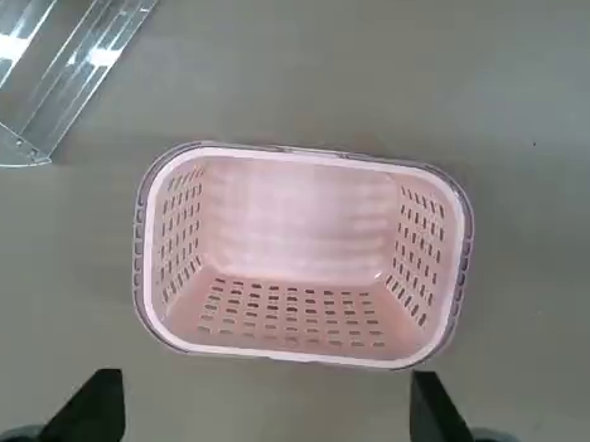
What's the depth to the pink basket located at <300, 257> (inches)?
24.1 inches
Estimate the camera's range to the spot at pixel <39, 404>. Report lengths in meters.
0.658 meters
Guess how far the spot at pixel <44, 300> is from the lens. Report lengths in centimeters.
62.6 centimeters
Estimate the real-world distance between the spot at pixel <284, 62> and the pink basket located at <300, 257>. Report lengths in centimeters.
23.6 centimeters
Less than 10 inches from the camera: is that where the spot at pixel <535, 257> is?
No
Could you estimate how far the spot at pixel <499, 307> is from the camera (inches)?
25.2 inches
